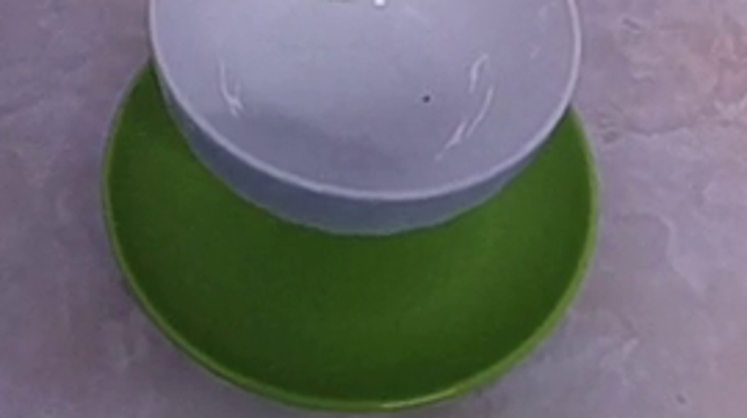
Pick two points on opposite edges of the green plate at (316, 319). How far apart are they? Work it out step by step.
True size ≈ 14.0 cm
Opposite edges: (110, 224), (583, 276)
Size in pixels = √((583 − 110)² + (276 − 224)²) = 476 px
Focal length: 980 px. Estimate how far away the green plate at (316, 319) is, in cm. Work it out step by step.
Depth = focal length × true size ÷ size in pixels = 980 × 14.0 ÷ 476 = 28.8 cm
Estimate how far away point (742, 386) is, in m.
0.312
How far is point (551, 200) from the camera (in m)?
0.306
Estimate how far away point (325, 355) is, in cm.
27.9
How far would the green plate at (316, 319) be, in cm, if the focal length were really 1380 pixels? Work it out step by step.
Depth = focal length × true size ÷ size in pixels = 1380 × 14.0 ÷ 476 = 40.6 cm
